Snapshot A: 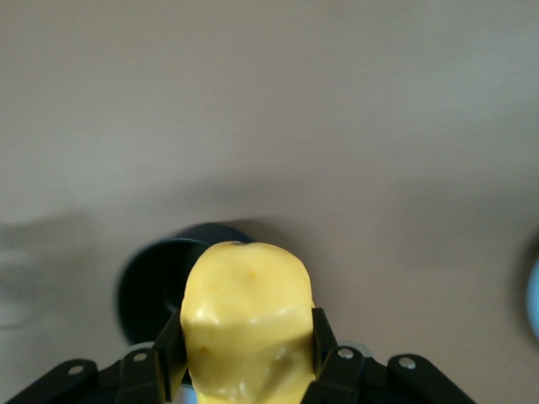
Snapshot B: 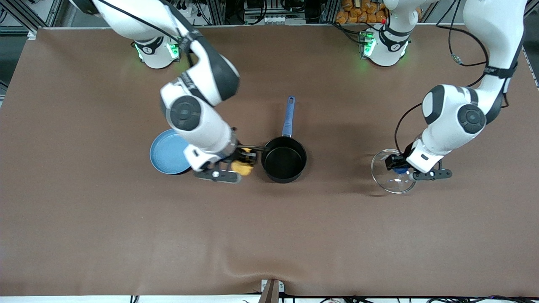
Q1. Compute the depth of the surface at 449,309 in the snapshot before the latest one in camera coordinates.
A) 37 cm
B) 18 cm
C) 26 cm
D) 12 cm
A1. A

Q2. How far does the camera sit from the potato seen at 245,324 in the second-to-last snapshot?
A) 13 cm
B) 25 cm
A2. A

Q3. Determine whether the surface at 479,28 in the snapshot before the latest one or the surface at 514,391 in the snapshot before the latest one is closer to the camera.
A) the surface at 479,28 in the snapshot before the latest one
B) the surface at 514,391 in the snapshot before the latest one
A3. A

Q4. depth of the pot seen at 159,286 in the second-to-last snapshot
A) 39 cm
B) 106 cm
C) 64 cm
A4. A

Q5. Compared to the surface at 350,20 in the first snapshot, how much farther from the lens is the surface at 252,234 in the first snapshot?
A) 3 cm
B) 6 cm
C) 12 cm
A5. B

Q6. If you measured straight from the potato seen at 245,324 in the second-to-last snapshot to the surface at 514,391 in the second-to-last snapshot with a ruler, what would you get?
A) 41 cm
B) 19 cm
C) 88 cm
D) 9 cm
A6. A

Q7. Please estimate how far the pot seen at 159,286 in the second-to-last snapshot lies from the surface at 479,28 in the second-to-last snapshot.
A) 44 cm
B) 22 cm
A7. A

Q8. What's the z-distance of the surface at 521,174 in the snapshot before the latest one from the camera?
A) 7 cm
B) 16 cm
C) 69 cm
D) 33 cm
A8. D

